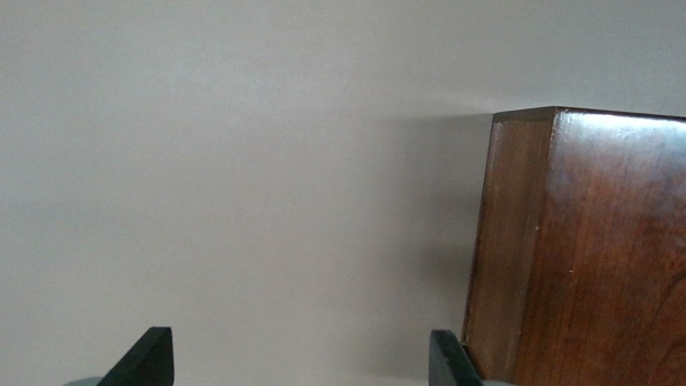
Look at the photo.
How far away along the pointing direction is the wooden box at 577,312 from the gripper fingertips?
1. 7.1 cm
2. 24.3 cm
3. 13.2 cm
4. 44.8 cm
2
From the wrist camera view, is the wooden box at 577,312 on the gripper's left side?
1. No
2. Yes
1
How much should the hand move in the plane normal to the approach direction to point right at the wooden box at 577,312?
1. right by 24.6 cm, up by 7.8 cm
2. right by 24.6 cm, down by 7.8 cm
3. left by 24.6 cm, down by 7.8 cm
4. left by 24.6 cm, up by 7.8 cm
2
